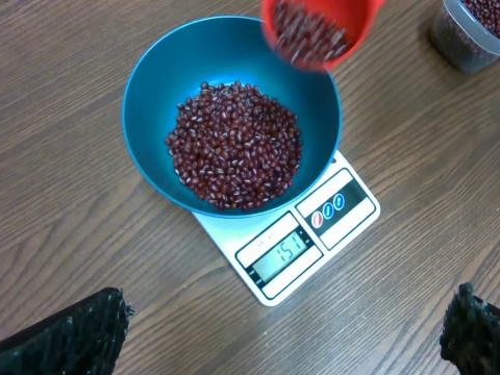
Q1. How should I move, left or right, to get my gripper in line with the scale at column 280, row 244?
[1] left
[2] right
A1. 1

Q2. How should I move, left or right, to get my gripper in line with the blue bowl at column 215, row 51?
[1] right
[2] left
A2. 2

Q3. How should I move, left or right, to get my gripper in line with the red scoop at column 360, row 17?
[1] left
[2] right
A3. 2

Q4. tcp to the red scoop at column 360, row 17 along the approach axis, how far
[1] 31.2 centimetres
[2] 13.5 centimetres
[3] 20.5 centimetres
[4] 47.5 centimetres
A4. 2

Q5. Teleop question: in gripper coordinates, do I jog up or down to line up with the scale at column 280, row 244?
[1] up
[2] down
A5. 2

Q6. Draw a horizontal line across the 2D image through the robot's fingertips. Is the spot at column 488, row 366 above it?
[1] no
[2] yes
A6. 1

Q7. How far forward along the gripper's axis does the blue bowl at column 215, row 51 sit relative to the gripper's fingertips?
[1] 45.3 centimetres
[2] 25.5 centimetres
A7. 2

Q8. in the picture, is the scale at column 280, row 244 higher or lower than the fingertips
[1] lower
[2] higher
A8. 2

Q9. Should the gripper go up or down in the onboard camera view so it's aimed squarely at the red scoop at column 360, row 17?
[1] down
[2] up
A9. 2

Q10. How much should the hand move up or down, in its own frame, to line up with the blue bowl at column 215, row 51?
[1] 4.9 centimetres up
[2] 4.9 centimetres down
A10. 1

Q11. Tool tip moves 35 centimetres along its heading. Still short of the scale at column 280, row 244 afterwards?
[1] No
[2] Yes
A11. 1

